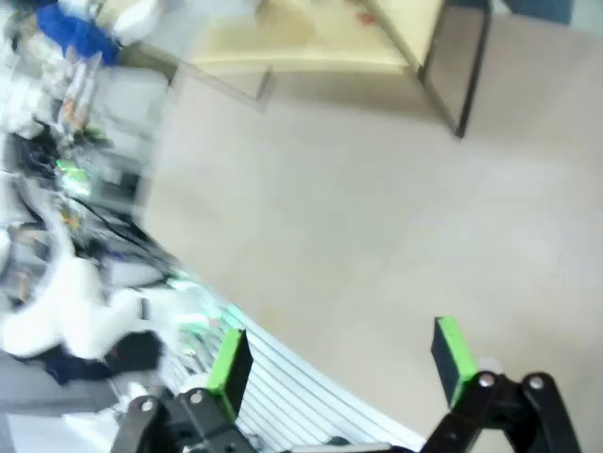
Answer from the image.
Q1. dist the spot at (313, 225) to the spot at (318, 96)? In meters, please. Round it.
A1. approximately 0.21 meters

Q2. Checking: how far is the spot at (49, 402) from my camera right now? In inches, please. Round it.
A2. approximately 91 inches

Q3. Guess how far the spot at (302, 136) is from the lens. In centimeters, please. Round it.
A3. approximately 55 centimeters

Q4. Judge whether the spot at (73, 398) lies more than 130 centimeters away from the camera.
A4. yes

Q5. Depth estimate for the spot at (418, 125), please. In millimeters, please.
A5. approximately 422 millimeters

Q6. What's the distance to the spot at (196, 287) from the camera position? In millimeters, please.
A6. approximately 903 millimeters

